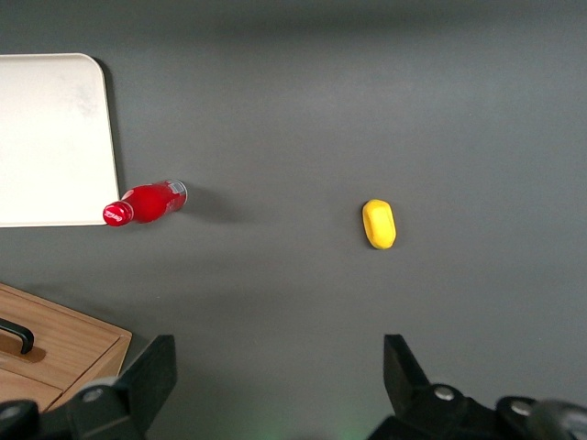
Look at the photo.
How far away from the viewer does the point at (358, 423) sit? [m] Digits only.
0.674
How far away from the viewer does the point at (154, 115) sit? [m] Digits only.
0.559
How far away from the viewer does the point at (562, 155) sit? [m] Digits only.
0.574
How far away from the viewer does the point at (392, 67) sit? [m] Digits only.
0.546
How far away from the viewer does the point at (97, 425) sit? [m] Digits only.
0.080
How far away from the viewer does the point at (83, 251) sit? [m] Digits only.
0.604
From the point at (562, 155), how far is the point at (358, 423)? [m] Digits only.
0.599
